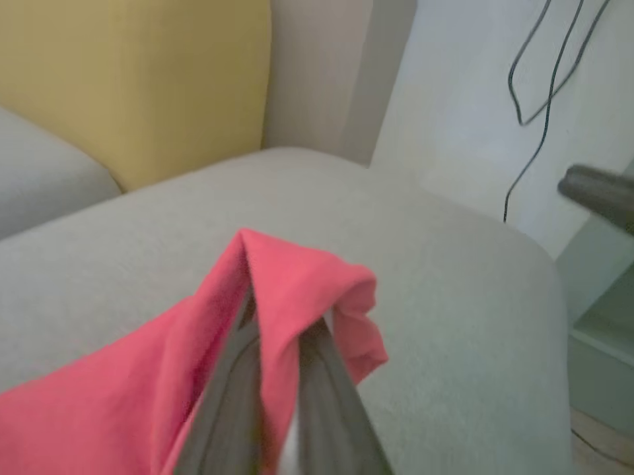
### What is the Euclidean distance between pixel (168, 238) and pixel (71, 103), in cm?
Best guess: 43.2cm.

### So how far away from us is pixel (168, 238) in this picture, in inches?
Somewhere near 12.2in.

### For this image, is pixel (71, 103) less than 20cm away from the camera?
no

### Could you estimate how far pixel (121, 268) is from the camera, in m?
Pixel (121, 268) sits about 0.262m away.

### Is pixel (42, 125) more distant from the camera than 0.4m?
yes

